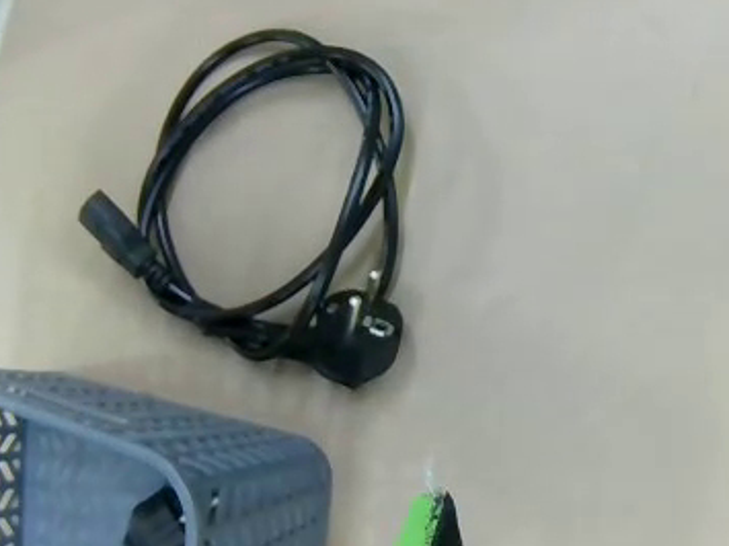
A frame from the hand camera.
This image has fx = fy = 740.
Identify whichever of the spot at pixel (x=214, y=226) and the spot at pixel (x=54, y=393) lies farther from the camera. -> the spot at pixel (x=214, y=226)
Identify whichever of the spot at pixel (x=204, y=343) and the spot at pixel (x=699, y=280) lies farther from the camera. -> the spot at pixel (x=204, y=343)
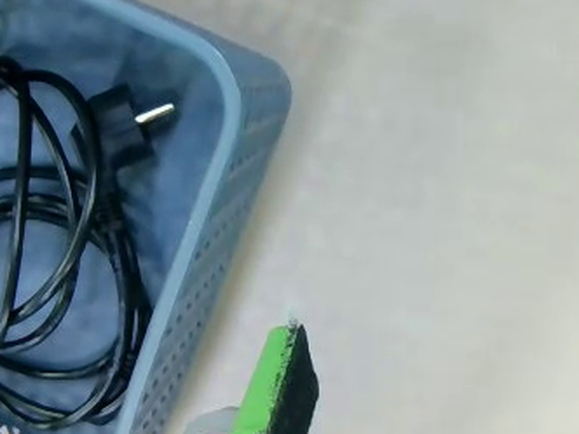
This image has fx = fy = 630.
Identify whichever of the spot at pixel (x=527, y=175) and the spot at pixel (x=197, y=46) lies farther from the camera. -> the spot at pixel (x=527, y=175)
Identify whichever of the spot at pixel (x=229, y=98) and the spot at pixel (x=89, y=147) lies farther from the camera. -> the spot at pixel (x=89, y=147)
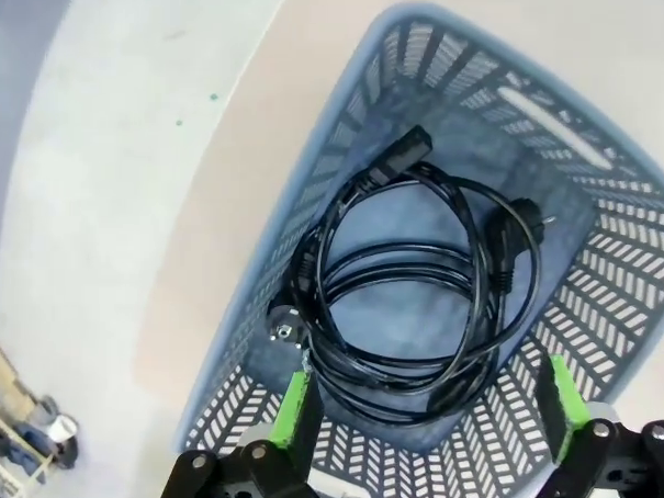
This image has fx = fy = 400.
Identify whichever of the spot at pixel (x=109, y=477) and the spot at pixel (x=526, y=283) lies farther from the camera. -> the spot at pixel (x=109, y=477)
Identify whichever of the spot at pixel (x=205, y=320) and the spot at pixel (x=408, y=32) lies farther from the camera. -> the spot at pixel (x=205, y=320)
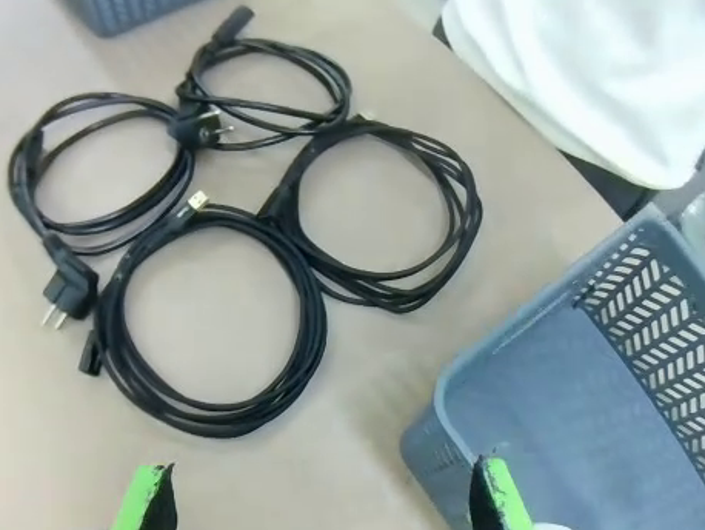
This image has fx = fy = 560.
Identify whichever of the spot at pixel (x=510, y=262) and the spot at pixel (x=336, y=14) lies farther from the camera. -> the spot at pixel (x=336, y=14)
Identify whichever of the spot at pixel (x=690, y=219) and the spot at pixel (x=618, y=216) lies farther from the camera. -> the spot at pixel (x=690, y=219)
